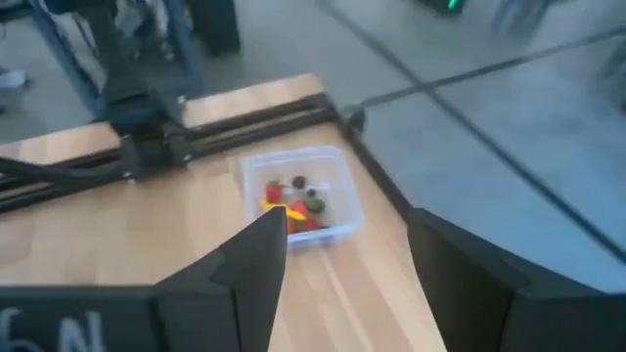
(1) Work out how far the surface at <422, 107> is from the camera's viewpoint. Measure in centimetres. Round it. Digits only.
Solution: 217
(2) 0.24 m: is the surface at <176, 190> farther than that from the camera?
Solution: yes
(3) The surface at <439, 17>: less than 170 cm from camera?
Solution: no
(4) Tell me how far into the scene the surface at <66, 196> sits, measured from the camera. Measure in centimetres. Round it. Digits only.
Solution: 56
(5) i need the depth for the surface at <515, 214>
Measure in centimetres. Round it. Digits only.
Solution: 160
